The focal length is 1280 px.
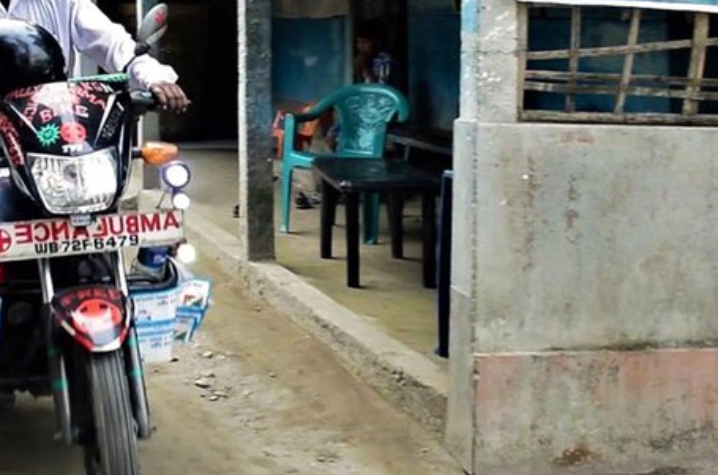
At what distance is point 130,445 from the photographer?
135 inches

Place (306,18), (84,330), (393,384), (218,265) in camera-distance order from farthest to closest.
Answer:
1. (306,18)
2. (218,265)
3. (393,384)
4. (84,330)

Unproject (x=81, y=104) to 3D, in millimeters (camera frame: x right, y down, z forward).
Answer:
(-793, -378, 3606)

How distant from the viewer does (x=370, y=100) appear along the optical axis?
804cm

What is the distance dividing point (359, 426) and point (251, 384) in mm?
722

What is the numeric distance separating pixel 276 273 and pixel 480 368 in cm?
254

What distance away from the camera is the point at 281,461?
15.6 feet

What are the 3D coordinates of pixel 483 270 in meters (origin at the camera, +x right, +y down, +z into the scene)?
(0.43, 0.11, 4.51)

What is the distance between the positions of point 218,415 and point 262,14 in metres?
2.65

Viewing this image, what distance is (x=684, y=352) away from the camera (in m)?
4.83

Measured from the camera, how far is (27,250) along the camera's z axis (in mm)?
3481

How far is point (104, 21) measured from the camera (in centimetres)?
450

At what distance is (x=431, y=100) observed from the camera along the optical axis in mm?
8597

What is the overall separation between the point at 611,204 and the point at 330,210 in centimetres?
309

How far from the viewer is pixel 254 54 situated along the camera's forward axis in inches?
276

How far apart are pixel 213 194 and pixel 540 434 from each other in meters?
5.43

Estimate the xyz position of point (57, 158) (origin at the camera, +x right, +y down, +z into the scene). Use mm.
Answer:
(-839, -219, 3519)

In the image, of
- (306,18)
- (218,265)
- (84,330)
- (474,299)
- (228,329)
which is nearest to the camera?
(84,330)

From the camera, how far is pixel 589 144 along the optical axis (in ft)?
15.2

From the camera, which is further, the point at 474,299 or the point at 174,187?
the point at 474,299

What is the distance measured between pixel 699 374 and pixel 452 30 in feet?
13.0

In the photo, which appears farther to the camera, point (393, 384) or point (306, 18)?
point (306, 18)

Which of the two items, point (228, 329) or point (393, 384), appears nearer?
point (393, 384)
